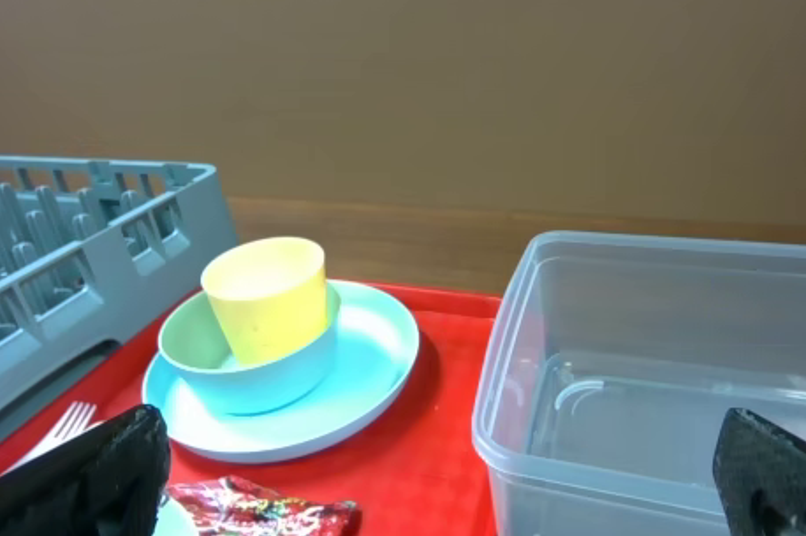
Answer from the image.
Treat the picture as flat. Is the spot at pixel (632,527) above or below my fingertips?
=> Below.
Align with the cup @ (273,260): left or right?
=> Left.
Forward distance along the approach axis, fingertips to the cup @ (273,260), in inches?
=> 10.1 inches.
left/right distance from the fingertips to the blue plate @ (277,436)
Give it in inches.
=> Left by 3.9 inches.
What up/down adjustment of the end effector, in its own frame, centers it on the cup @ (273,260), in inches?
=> Down by 4.1 inches.
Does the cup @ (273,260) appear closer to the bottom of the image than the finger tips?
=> No.
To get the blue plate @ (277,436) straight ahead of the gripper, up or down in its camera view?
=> Down.
